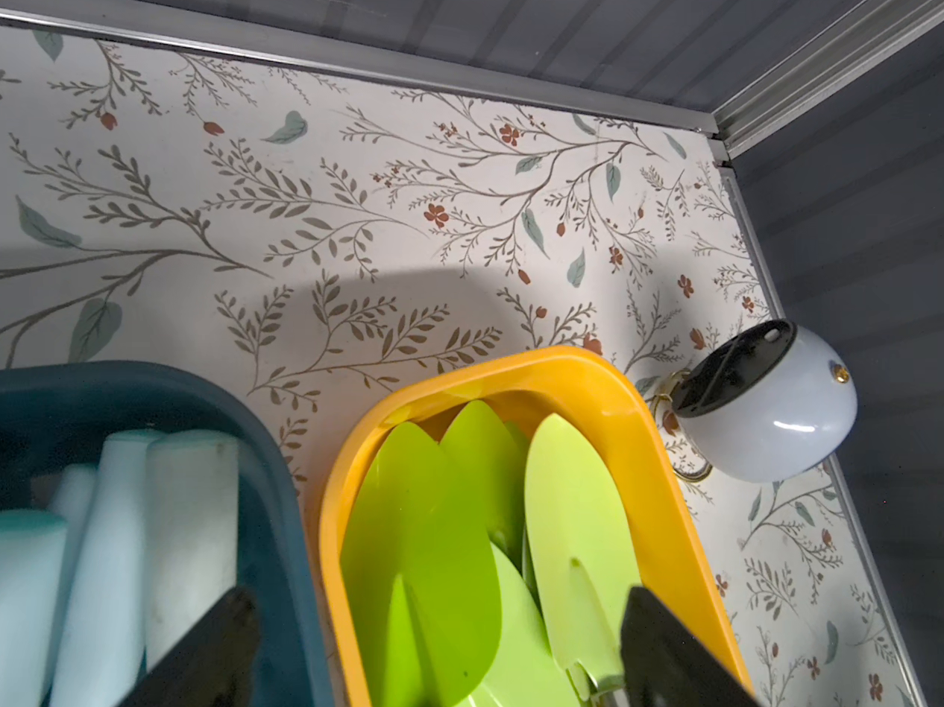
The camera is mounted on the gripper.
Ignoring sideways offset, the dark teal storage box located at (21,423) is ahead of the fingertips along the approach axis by 6 cm.
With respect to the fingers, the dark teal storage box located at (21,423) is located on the left.
